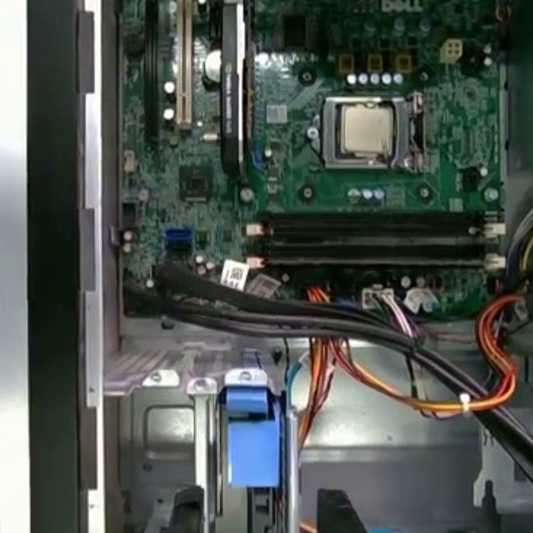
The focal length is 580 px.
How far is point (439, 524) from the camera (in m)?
0.383
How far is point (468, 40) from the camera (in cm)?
36.6
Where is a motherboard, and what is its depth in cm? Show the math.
Position in the image: (310, 83)
Edges: (123, 123), (500, 123)
Size in pixels = 500 - 123 = 377 px
Actual size: about 24.1 cm
Depth = focal length * actual size / size in pixels = 580 * 24.1 / 377 = 37.1 cm
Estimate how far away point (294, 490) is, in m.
0.239
